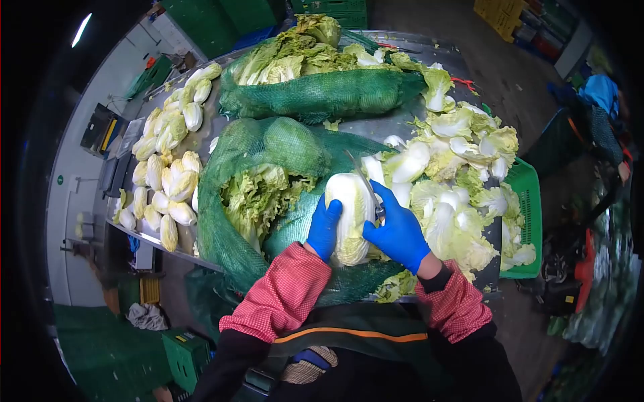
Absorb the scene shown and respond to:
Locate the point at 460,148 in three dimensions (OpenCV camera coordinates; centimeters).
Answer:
(37.7, -18.2, 51.4)

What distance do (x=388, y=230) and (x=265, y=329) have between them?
26.2cm

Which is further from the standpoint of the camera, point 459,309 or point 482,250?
point 482,250

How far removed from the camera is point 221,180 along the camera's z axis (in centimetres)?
47.6

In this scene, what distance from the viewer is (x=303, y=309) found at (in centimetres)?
34.9

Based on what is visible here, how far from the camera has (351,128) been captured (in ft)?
2.012

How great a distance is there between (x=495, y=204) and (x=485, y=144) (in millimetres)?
190

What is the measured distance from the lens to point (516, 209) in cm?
69.1

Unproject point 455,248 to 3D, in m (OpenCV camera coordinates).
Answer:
(0.282, 0.093, 0.414)

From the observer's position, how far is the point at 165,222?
0.613m

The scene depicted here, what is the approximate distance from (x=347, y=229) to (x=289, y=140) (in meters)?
0.314

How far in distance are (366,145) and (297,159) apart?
0.206 metres

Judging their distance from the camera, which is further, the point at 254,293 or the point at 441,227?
the point at 441,227

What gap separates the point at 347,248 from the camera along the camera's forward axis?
0.340 metres

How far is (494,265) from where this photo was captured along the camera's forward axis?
45.7cm

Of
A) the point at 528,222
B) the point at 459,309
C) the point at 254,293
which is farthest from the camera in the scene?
the point at 528,222

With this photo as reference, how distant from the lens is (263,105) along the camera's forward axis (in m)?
0.545

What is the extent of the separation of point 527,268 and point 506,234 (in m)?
0.199

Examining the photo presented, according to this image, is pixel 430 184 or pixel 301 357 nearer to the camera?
pixel 301 357

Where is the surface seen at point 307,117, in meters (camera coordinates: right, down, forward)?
(-0.080, -0.271, 0.560)

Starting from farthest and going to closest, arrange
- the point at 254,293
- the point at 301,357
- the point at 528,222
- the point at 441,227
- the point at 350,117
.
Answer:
the point at 528,222 → the point at 350,117 → the point at 441,227 → the point at 254,293 → the point at 301,357

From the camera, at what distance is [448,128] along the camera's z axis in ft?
1.795

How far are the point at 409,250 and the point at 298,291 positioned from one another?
0.200 meters
